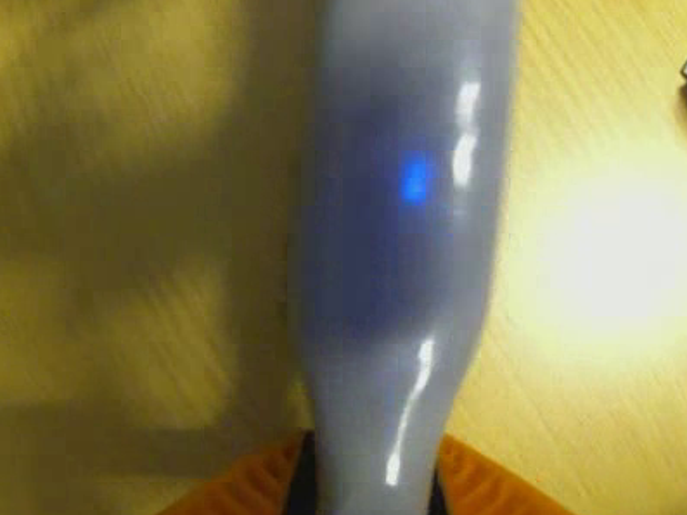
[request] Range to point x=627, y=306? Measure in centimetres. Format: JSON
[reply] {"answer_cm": 14.4}
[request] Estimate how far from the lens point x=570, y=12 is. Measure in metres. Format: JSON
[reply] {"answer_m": 0.133}
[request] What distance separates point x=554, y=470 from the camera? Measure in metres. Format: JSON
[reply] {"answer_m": 0.150}
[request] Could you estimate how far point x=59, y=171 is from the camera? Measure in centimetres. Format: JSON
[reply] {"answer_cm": 14.0}
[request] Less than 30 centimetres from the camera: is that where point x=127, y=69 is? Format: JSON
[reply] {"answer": true}
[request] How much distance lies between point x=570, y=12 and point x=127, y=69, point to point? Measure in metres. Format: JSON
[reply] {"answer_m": 0.127}
